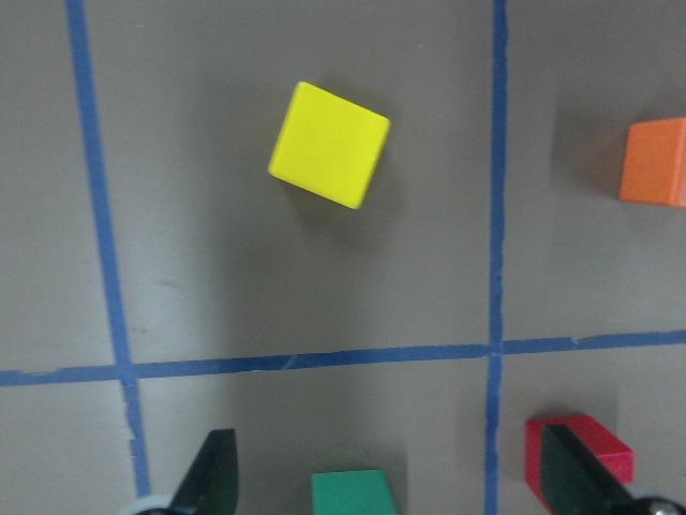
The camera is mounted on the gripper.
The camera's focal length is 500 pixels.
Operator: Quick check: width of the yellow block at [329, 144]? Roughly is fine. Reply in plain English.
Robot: Looks like 0.05 metres.
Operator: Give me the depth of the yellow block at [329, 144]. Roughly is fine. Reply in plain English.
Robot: Estimated at 0.25 metres.
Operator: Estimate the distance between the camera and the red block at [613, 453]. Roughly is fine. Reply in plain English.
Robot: The depth is 0.30 metres.
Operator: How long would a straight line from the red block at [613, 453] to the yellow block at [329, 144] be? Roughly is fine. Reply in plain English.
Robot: About 0.25 metres, straight-line.
